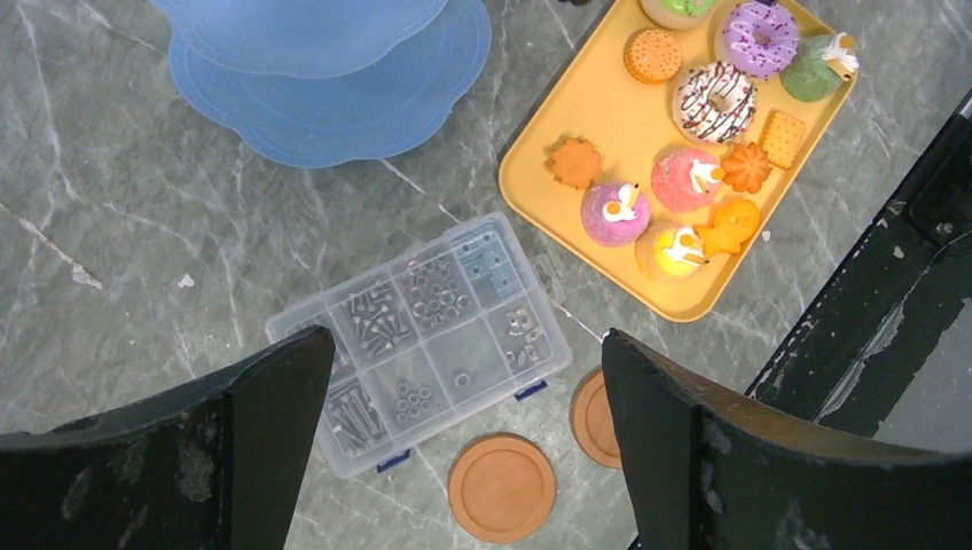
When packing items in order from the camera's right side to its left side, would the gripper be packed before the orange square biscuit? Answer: No.
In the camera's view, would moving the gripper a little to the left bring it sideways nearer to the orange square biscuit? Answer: No.
